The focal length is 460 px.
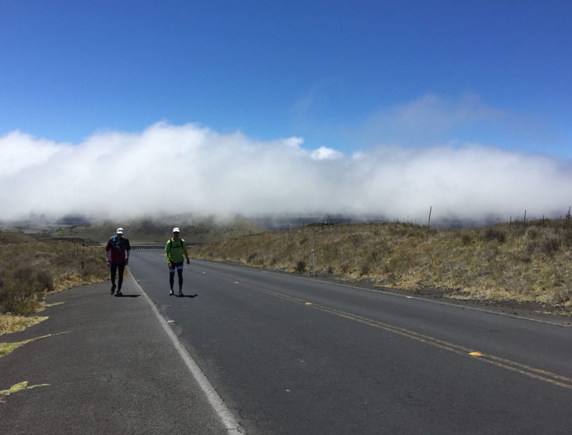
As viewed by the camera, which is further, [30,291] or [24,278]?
[24,278]

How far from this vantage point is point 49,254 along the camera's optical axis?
35.1 m

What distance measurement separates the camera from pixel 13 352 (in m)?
7.45

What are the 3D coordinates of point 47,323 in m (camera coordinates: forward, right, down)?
(10.41, -5.51, 2.47)

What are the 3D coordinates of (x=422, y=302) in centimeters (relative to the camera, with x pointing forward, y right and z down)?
(1333, 397, 249)

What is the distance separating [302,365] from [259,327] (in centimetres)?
292

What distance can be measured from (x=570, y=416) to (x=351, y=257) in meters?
22.9

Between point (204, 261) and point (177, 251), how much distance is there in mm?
33301

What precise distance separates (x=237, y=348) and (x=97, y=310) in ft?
18.8

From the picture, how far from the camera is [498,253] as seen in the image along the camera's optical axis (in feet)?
61.8

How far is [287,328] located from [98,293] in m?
9.14

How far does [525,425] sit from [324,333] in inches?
179

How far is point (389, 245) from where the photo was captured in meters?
27.2

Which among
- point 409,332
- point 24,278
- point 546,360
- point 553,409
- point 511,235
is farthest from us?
point 511,235

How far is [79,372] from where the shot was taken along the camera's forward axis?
6.08 m

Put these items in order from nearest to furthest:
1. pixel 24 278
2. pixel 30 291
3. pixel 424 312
pixel 424 312
pixel 30 291
pixel 24 278

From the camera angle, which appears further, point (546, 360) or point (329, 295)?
point (329, 295)

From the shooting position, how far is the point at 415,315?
35.4ft

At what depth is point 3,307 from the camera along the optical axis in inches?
465

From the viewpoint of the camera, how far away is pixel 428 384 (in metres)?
5.57

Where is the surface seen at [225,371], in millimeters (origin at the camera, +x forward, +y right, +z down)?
(6222, -831, 2116)

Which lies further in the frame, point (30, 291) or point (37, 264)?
point (37, 264)

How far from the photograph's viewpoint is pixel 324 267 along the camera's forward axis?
2789 cm
